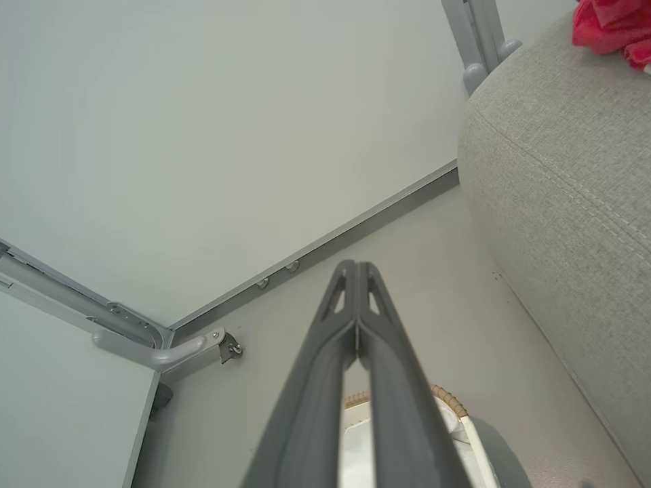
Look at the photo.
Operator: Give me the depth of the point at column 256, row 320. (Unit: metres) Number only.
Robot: 0.843
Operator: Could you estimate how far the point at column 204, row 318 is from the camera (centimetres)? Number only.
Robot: 91.7
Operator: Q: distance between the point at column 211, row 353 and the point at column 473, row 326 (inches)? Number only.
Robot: 23.6
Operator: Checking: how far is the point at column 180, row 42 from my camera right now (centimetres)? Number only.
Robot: 52.3
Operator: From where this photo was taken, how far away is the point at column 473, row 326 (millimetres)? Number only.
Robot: 499
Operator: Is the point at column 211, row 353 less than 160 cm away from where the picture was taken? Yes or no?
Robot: yes
